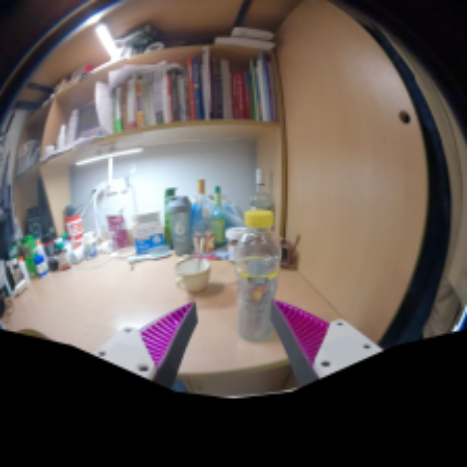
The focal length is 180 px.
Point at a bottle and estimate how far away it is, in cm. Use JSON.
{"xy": [259, 251], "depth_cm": 24.6}
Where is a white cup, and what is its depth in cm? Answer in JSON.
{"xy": [190, 278], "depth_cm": 41.5}
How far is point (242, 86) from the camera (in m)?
0.491
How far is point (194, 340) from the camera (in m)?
0.294
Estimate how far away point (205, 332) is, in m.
0.319
